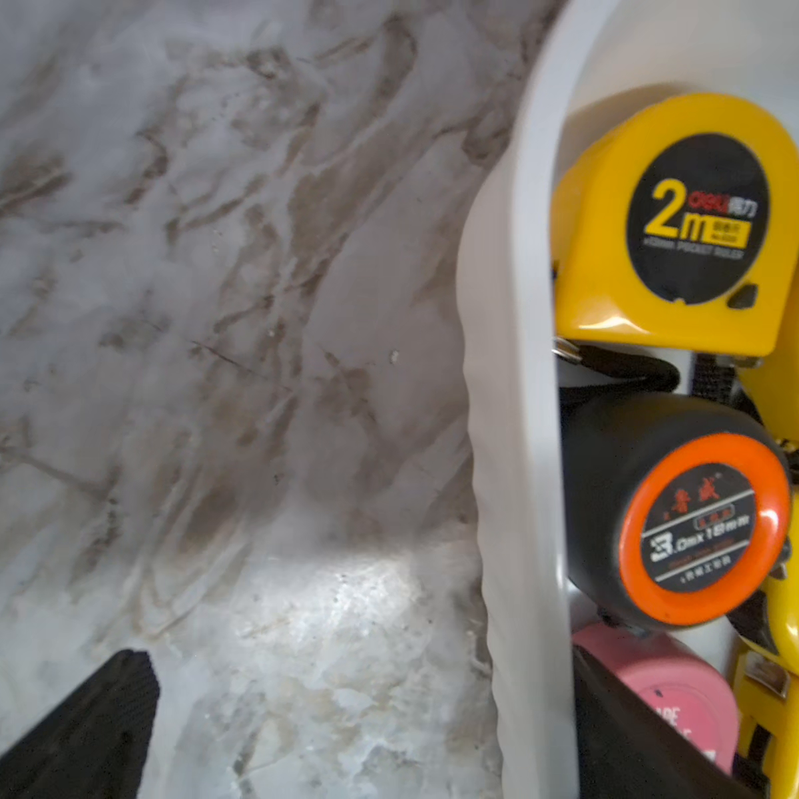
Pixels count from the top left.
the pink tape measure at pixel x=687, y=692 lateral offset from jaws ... right: 0.09m
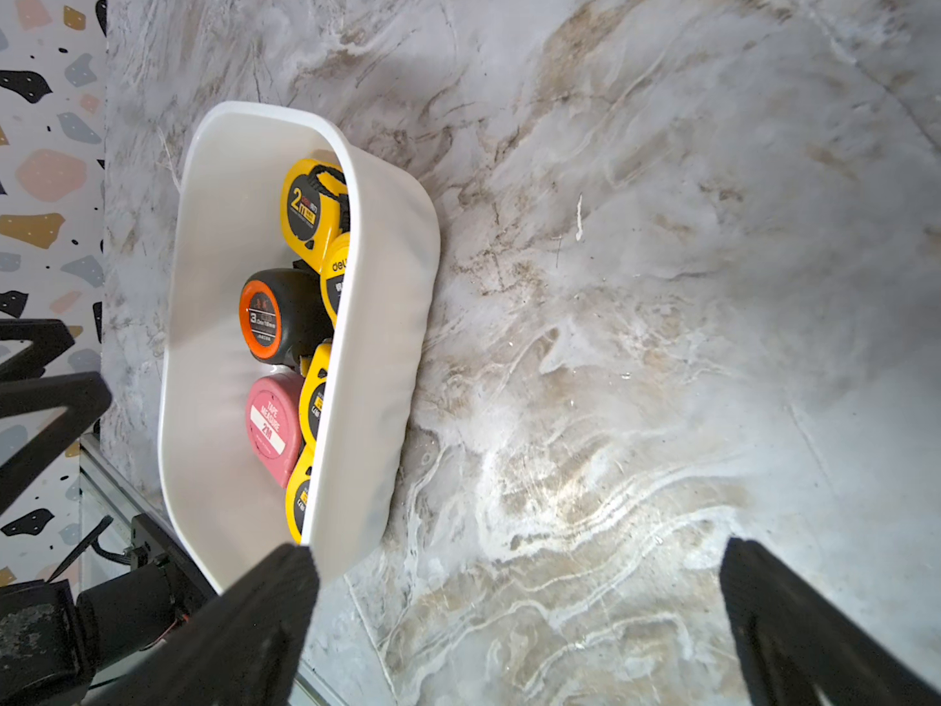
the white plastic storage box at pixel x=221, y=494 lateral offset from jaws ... left: 0.20m
